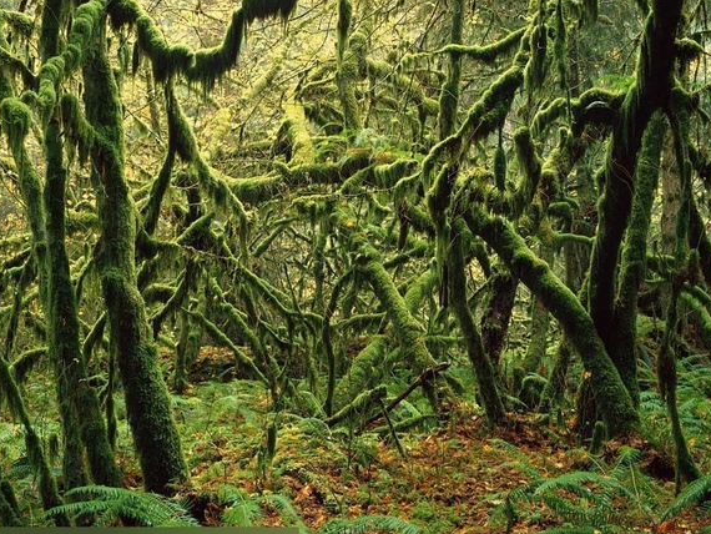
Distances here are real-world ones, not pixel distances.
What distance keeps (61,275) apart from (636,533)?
15.5 ft

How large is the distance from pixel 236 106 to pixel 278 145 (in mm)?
1012

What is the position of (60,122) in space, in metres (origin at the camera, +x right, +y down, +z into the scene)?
(-2.33, -1.14, 5.80)

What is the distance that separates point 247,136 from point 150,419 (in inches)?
290

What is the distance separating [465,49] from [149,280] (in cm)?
412

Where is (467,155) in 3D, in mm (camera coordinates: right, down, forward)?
(1234, -1233, 8067)

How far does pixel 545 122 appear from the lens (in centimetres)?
813

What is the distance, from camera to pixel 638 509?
5.69m

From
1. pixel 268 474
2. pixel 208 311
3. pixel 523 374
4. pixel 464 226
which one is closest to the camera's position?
pixel 268 474

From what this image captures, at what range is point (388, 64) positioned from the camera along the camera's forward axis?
11057 millimetres

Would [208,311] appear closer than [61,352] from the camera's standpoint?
No

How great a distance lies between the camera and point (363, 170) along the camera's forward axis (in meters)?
8.82

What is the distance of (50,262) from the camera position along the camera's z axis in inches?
223

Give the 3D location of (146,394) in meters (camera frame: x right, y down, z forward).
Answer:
(-1.69, 1.04, 5.96)

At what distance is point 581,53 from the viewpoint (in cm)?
1280

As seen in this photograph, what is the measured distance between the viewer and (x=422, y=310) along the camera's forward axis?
12800mm

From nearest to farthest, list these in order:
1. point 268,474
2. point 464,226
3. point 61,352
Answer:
1. point 61,352
2. point 268,474
3. point 464,226

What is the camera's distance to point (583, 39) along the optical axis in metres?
11.6

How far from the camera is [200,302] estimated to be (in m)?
10.1

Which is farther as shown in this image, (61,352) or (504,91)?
(504,91)

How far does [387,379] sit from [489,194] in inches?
143

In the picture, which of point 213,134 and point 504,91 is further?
point 213,134

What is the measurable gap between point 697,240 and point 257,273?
6.96 metres
